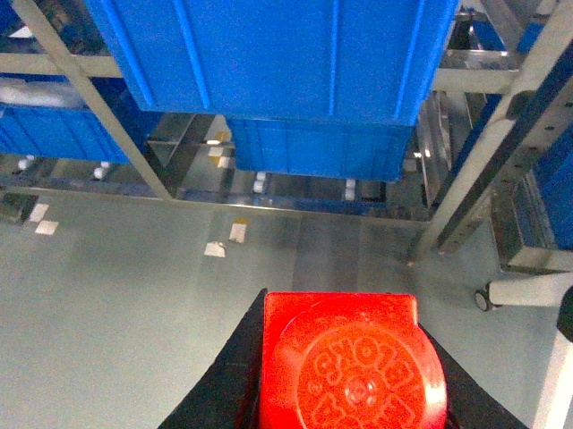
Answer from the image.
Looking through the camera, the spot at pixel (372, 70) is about 12.7 inches away.
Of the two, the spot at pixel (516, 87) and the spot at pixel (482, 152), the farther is the spot at pixel (482, 152).
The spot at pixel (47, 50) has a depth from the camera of 19.9 inches.
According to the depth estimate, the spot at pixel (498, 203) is 29.9 inches from the camera.
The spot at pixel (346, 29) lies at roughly 11.7 inches from the camera.
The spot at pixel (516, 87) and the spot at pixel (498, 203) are 13.8 inches apart.
